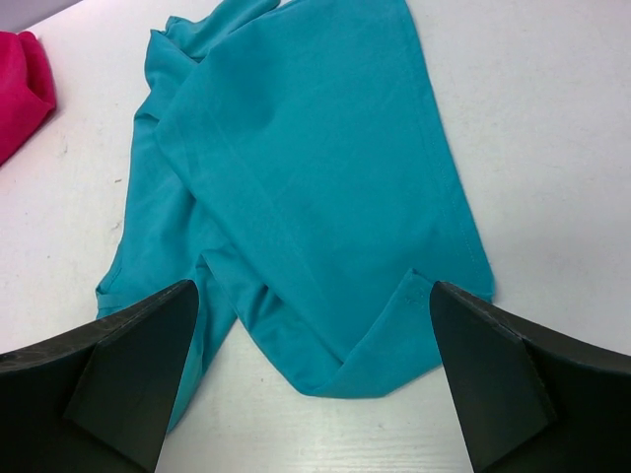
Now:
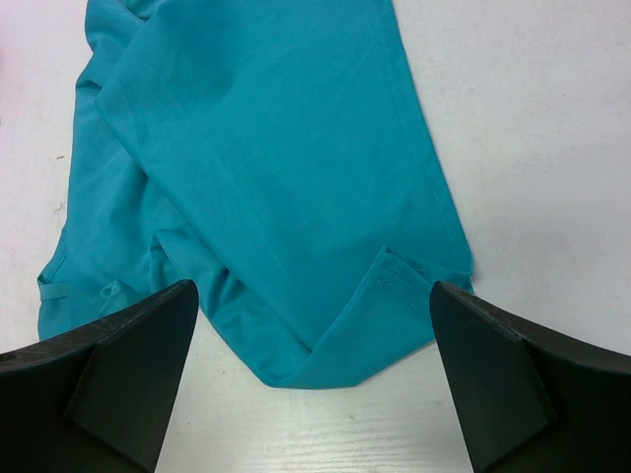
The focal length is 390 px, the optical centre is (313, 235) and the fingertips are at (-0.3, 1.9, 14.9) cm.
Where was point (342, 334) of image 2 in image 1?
[371, 348]
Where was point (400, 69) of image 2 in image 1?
[427, 104]
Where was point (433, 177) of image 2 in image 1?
[457, 205]
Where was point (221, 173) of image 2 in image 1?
[262, 198]
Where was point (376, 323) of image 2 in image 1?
[403, 338]
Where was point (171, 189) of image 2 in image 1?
[216, 212]
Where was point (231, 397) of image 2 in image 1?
[268, 403]
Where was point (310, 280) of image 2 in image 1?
[342, 297]
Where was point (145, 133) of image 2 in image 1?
[195, 161]
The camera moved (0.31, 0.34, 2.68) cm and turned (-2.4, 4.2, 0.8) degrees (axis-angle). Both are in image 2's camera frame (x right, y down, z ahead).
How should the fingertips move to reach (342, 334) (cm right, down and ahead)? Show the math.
In image 1: (371, 348)
Lens distortion: small
Without the rotation = (371, 348) rotated by (2.4, -4.2, -0.8) degrees = (343, 329)
Parallax in y = 329 - 334 = -5 px, too small to triangulate
Depth: about 24.2 cm
Right of the camera = (x - centre x) * depth / focal length = (342 - 313) * 24.2 / 390 = 1.8 cm
Down from the camera = (y - centre y) * depth / focal length = (334 - 235) * 24.2 / 390 = 6.1 cm
From the fingertips = (right, down, depth) - fingertips = (1.8, 6.1, 24.2) - (-0.3, 1.9, 14.9) = (2.1, 4.2, 9.3) cm
Between the fingers? no
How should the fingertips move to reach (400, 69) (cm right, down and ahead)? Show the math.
In image 1: (427, 104)
Lens distortion: small
Without the rotation = (427, 104) rotated by (2.4, -4.2, -0.8) degrees = (396, 87)
Parallax in y = 87 - 69 = 18 px
Pixels from centre = 87 - 235 = -148 px
Depth = (focal length * move down - pixels from centre * move ahead) / parallax = (390 * 0.34 - (-148) * 2.68) / 18 = (132.6 - (-396.64)) / 18 = 529.24 / 18 = 29.4 cm
Right of the camera = (x - centre x) * depth / focal length = (400 - 313) * 29.4 / 390 = 6.6 cm
Down from the camera = (y - centre y) * depth / focal length = (69 - 235) * 29.4 / 390 = -12.5 cm
From the fingertips = (right, down, depth) - fingertips = (6.6, -12.5, 29.4) - (-0.3, 1.9, 14.9) = (6.9, -14.4, 14.5) cm
Between the fingers? no
